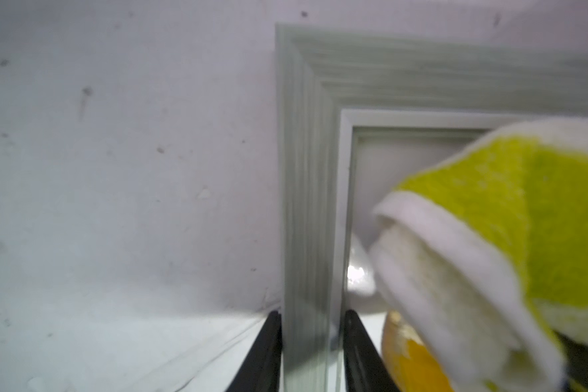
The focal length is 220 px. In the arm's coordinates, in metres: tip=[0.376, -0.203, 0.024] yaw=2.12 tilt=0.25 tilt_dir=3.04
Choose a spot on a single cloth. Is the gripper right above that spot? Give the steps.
Single cloth: at (552, 214)
Where the gripper would land: (317, 323)
Offset right in the image ~ 0.058 m
Offset up in the image ~ 0.055 m
Image right, in the arm's axes = (cos(yaw), sin(yaw)) = (cos(2.12), sin(2.12)) = (-0.522, 0.853)
Image up, in the arm's axes = (-sin(yaw), cos(yaw)) = (-0.853, -0.522)
Move = offset right * image right + offset up * image up = 0.058 * (-0.522, 0.853) + 0.055 * (-0.853, -0.522) = (-0.077, 0.021) m
Goal = tip + move = (0.376, -0.203) + (-0.077, 0.021) = (0.299, -0.182) m
Length of the move = sqrt((-0.077)**2 + 0.021**2) = 0.080 m
Lined up (within 0.02 m)? 0.080 >= 0.02, so no
